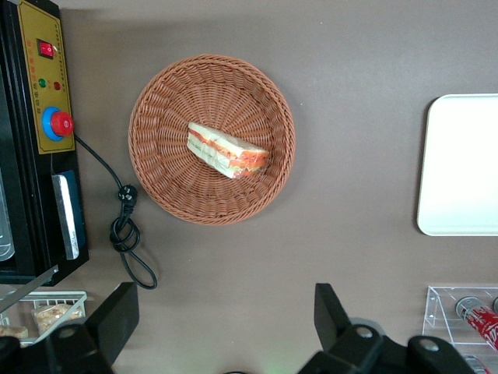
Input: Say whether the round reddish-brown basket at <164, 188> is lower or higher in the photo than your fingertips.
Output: Higher
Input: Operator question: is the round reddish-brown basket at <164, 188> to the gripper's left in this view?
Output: Yes
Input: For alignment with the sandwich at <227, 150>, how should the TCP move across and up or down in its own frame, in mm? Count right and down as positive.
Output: [-22, -63]
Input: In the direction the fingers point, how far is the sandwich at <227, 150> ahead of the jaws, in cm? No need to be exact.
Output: 32
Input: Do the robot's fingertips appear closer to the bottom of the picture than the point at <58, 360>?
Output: No
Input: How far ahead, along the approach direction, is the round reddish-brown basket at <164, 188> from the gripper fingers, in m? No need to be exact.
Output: 0.41
